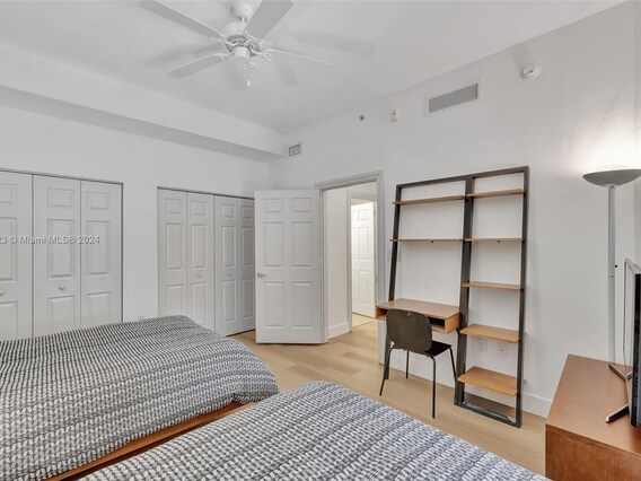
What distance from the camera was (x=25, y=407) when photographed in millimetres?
1345

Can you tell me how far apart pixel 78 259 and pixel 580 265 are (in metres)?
4.38

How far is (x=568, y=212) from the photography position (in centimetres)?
231

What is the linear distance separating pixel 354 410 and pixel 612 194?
2.00m

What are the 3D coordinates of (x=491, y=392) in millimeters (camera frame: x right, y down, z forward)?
(1402, 1246, 2631)

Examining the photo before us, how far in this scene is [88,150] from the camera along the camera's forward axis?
322 cm

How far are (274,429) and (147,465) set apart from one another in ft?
1.27

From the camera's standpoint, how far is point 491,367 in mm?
2646

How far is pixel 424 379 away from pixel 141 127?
3.83 metres

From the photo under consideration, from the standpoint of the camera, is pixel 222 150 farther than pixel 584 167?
Yes

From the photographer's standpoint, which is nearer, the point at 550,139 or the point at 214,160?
the point at 550,139

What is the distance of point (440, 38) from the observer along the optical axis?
2.44m

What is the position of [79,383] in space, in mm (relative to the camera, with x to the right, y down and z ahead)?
(-1176, 696, 1533)

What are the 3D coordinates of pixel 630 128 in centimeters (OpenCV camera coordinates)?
(201, -73, 209)

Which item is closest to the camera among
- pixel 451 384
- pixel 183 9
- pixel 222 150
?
pixel 183 9

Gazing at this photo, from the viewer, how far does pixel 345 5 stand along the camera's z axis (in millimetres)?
2079

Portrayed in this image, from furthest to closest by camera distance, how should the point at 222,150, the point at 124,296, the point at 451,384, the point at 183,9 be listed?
the point at 222,150
the point at 124,296
the point at 451,384
the point at 183,9

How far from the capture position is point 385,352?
10.3ft

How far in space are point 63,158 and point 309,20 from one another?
8.83 feet

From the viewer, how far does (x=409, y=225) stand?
3.15m

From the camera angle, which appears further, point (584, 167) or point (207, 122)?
point (207, 122)

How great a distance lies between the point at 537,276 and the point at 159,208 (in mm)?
3842

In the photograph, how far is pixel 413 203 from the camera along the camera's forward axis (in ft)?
9.85
